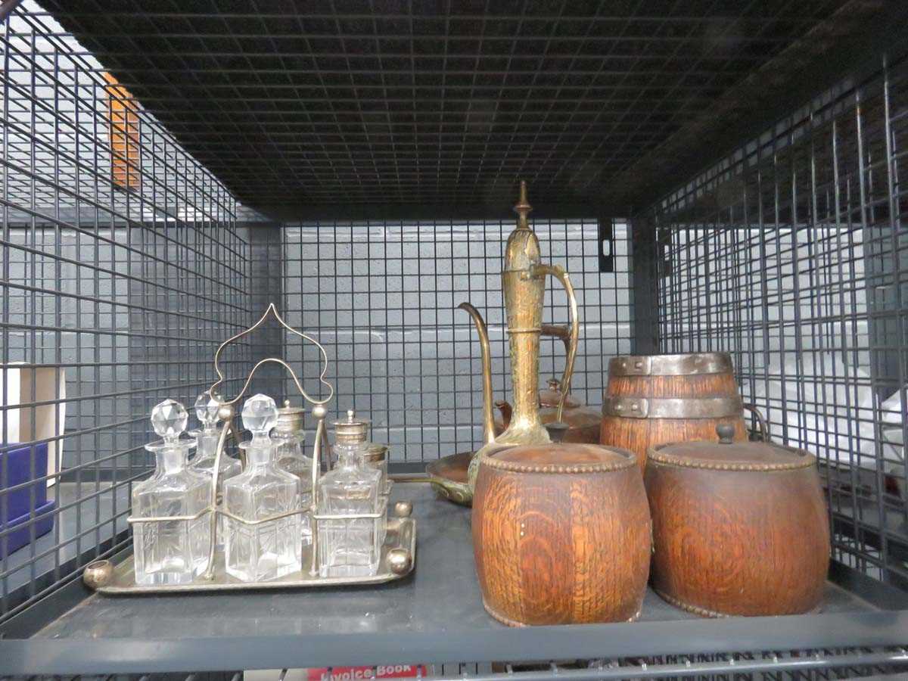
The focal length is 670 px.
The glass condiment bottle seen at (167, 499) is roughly 5.9 centimeters across.
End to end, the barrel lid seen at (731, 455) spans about 11.7 centimeters.
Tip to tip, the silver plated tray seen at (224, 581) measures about 25.6 centimeters.
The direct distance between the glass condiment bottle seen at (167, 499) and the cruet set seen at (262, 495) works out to 7.3 centimeters.
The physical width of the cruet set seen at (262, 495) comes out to 22.4 centimeters.
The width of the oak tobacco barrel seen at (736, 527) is 13.7 centimeters.
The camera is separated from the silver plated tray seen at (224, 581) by 51.9 centimeters.
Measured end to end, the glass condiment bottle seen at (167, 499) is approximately 14.5 centimeters.
